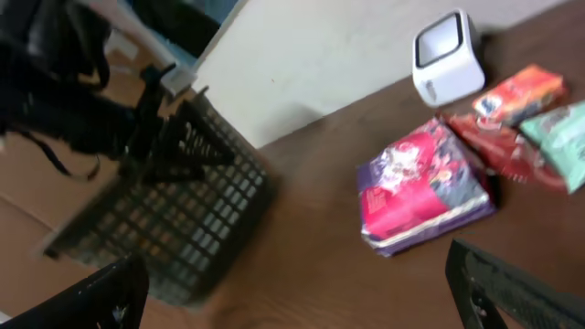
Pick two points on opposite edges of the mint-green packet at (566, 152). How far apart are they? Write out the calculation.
True span ≈ 7.1 cm
Edge pixels: (551, 111), (579, 187)
Apparent span = sqrt((579 - 551)^2 + (187 - 111)^2) = 81 px
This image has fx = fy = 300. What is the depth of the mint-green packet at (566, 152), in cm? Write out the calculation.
Distance = focal length * true span / apparent span = 300 * 7.1 / 81 = 26.3 cm
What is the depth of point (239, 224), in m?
0.619
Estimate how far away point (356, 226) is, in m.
0.401
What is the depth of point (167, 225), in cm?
52.5
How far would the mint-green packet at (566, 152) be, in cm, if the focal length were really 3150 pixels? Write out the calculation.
Distance = focal length * true span / apparent span = 3150 * 7.1 / 81 = 276.1 cm
